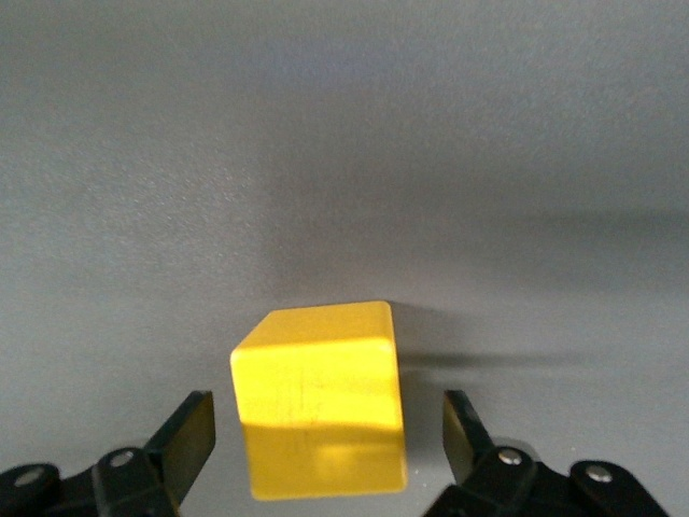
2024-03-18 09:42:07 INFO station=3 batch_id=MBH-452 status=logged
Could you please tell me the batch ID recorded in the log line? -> MBH-452
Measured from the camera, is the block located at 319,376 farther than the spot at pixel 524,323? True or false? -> False.
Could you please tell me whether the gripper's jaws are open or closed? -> Open
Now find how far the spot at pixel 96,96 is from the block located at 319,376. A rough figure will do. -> 0.14 m
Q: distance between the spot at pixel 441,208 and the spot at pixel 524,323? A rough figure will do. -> Straight line: 0.06 m.
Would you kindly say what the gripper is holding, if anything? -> Nothing; it isn't holding anything
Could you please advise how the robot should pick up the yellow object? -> Line the fingers up with two opposite sides and close them gently until the grip is firm.
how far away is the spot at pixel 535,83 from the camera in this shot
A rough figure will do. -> Its depth is about 0.15 m.
